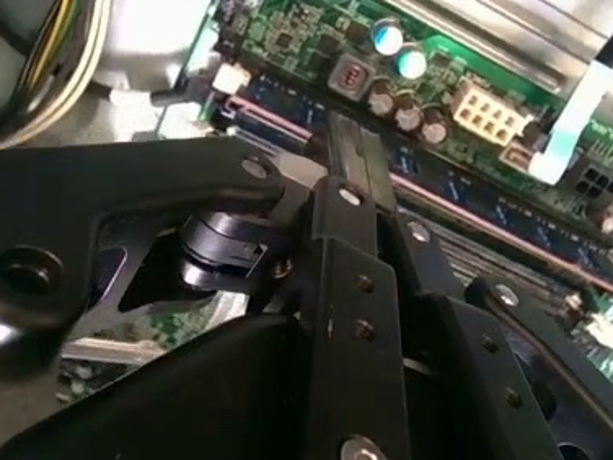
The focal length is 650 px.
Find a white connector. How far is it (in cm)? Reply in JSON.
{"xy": [480, 111], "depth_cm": 18.4}
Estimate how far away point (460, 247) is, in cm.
20.5
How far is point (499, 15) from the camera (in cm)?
19.5
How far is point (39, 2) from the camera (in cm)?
19.4
